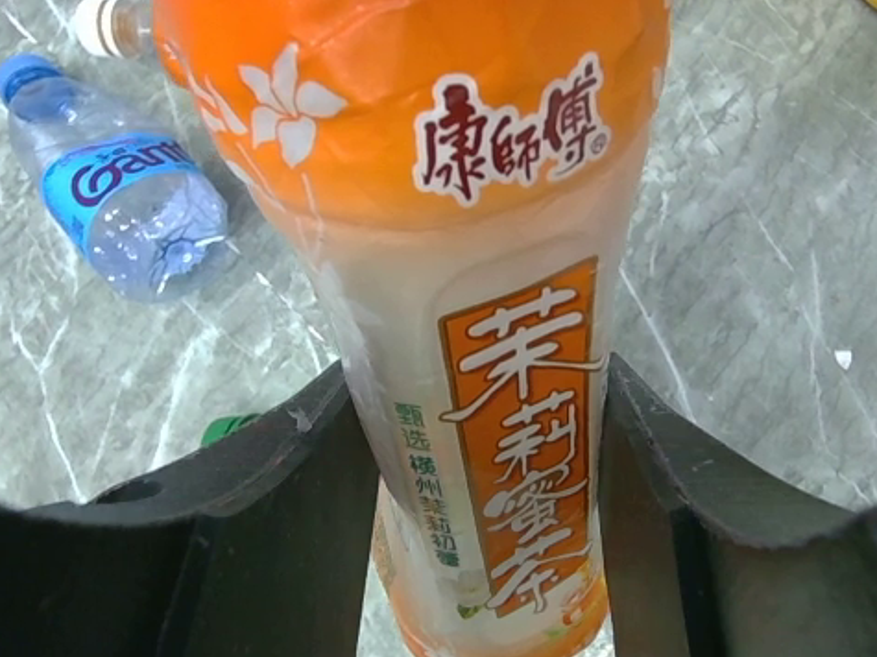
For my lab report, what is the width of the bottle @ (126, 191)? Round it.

~6 cm

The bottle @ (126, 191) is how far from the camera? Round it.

~31 cm

